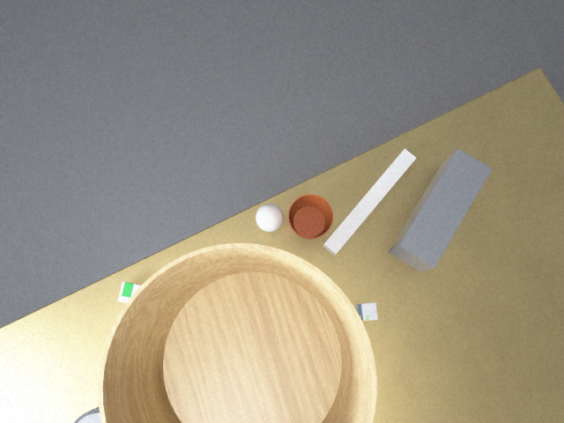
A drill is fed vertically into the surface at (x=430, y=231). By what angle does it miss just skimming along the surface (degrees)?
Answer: 90°
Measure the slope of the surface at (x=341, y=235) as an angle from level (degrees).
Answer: 0°
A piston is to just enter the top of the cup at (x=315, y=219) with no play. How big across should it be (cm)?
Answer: 5.9 cm
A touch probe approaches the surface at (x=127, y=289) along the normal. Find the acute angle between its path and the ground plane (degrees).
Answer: 90°
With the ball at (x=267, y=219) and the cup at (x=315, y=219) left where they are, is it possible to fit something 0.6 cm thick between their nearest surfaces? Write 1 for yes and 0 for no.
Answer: 1
